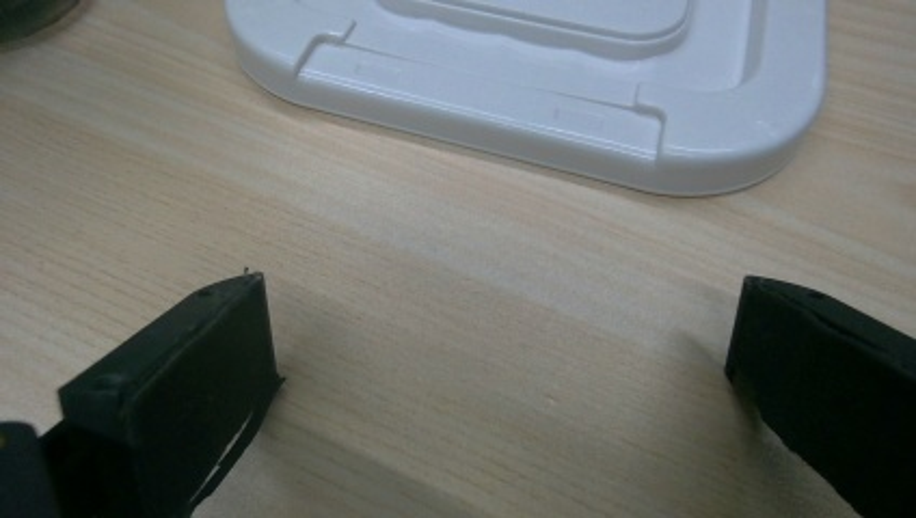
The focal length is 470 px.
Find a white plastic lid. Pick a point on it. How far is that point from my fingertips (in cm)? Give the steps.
Where the fingertips would meet: at (494, 286), depth ~ 11.2 cm
White plastic lid: at (653, 96), depth ~ 11.5 cm
Forward = object depth - fingertip depth = 11.5 - 11.2 = 0.3 cm
Right of the fingertips ~ 3.9 cm
Down from the fingertips ~ -4.7 cm
Total distance = sqrt(forward**2 + right**2 + down**2) = sqrt(0.3**2 + 3.9**2 + (-4.7)**2) = 6.1 cm
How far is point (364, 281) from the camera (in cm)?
10.6
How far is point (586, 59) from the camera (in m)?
0.13
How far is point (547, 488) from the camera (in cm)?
8.7
